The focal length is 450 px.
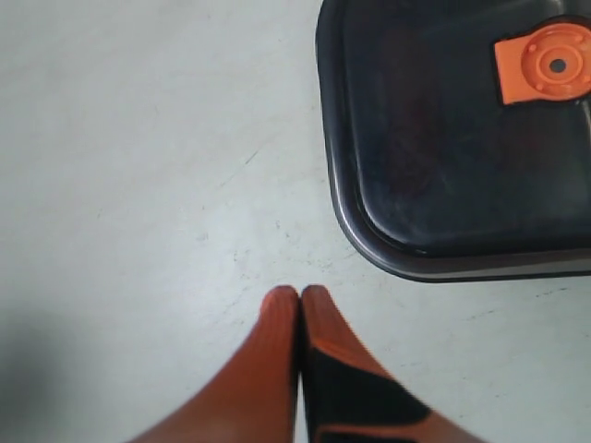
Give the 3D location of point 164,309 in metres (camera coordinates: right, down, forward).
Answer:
(-0.090, 0.075, 0.316)

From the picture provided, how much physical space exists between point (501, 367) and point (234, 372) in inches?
8.07

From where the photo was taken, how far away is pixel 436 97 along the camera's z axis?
0.194m

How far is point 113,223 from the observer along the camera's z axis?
34.0cm

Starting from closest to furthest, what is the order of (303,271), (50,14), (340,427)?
(340,427)
(303,271)
(50,14)

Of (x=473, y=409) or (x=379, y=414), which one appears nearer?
(x=379, y=414)

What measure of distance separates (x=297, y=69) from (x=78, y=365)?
0.879ft

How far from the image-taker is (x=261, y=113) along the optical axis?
30.0 cm

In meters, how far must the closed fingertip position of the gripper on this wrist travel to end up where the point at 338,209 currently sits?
0.086

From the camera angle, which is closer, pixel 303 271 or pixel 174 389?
pixel 303 271

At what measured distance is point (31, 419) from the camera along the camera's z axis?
14.01 inches

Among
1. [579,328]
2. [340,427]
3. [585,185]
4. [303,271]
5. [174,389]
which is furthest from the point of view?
[174,389]

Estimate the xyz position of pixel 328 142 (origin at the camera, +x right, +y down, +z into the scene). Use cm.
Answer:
(1.6, -2.7, 20.7)

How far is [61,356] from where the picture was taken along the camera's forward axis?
34.9cm

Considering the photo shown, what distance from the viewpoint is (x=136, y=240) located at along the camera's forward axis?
13.03 inches

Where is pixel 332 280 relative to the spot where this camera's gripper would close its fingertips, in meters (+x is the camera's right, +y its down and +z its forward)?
(0.022, 0.016, 0.153)

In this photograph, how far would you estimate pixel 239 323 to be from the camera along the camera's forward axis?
0.294 meters

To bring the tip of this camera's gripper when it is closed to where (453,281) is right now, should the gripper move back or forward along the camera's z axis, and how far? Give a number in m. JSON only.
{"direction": "forward", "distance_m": 0.069}

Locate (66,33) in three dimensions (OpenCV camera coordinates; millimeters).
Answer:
(-186, -136, 375)

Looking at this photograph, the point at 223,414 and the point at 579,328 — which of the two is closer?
the point at 223,414

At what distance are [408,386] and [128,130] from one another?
0.258 meters

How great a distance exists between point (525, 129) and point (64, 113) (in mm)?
336

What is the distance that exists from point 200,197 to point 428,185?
171 millimetres

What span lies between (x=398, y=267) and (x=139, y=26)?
0.273 meters

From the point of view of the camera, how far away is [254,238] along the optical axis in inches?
11.61

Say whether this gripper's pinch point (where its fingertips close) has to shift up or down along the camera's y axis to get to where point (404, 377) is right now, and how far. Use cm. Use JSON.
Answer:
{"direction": "down", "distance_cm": 6.6}

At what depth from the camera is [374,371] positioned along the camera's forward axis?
78mm
